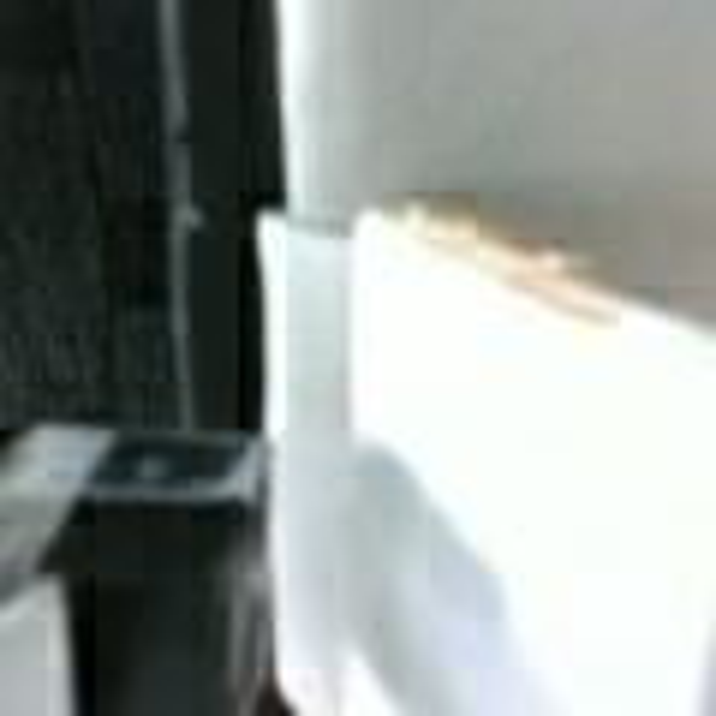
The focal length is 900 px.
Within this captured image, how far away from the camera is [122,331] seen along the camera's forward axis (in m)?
0.236

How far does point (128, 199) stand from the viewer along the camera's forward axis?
220 mm

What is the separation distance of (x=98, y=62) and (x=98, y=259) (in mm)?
46

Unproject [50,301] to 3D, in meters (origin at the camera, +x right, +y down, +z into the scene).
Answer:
(-0.084, -0.021, 0.227)

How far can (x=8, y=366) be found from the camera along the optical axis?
0.233 meters

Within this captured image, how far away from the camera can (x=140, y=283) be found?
0.758 ft

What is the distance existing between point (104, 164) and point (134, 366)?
0.055 meters

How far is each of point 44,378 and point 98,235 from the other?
42mm

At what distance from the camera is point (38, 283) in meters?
0.224

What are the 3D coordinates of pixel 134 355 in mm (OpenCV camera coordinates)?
(-67, -8, 240)

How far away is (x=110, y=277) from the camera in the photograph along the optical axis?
8.98 inches

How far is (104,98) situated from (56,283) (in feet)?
0.153

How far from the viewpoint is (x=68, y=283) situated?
8.89 inches

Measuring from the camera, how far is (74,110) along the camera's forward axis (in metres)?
0.208

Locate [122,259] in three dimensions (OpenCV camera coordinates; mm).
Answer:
(-66, -32, 227)

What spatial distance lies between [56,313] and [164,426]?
45mm

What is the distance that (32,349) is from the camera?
23.2 cm

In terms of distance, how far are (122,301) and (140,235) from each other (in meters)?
0.018
